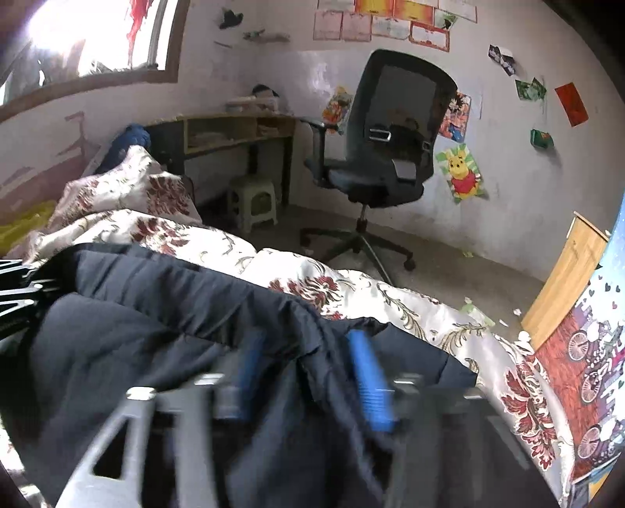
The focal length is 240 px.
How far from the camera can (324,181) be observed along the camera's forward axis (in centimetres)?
90.4

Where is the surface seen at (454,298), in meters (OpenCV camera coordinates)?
(0.794, 0.141, 1.130)

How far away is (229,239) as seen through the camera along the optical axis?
0.491 m

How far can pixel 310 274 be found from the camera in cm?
40.3

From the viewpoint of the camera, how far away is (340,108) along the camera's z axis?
138.0cm

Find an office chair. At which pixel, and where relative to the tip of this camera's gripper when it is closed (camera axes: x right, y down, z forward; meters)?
(391, 149), offset (0.300, -0.483, 0.623)

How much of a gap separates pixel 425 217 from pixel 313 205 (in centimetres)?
88.3

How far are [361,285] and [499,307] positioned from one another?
127.3 cm

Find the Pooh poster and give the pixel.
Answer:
(463, 176)

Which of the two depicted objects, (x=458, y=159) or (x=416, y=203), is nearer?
(x=458, y=159)

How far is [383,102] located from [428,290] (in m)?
0.939

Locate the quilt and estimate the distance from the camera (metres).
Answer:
[352,289], 0.394 metres

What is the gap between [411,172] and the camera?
31.50 inches

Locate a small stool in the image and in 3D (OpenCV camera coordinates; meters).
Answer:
(256, 199), at (-0.323, -0.453, 1.434)

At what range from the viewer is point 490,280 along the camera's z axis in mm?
1309

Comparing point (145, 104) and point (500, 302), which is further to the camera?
point (500, 302)

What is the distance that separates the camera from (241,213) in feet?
4.666

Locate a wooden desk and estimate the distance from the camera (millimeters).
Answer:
(234, 129), 957 millimeters

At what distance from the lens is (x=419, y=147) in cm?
77.9

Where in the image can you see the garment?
(164,313)

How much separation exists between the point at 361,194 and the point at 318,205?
101.9 cm

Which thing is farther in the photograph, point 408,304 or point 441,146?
point 441,146

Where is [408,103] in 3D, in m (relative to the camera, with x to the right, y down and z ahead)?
(0.361, -0.607, 0.653)
